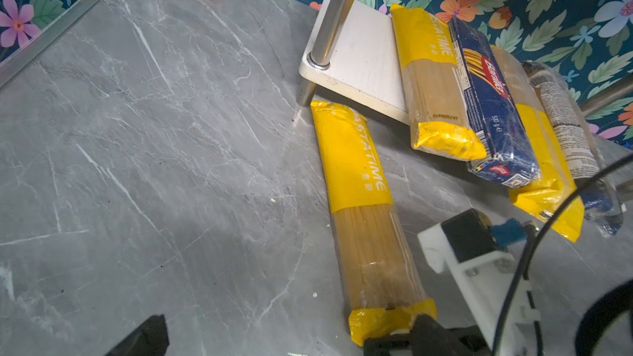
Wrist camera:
[request] Considering only straight-line distance, is the yellow-ended spaghetti bag at (x=443, y=135) within 20 cm of the gripper's fingertips?
(A) No (B) Yes
[reply] A
[request] From the camera's view, is my hand to the right of the Barilla spaghetti box at (x=511, y=166)?
(A) No (B) Yes
[reply] A
[request] Can you tell me whether moving the gripper 13 cm forward would leave its fingertips short of the Barilla spaghetti box at (x=511, y=166)?
(A) No (B) Yes
[reply] B
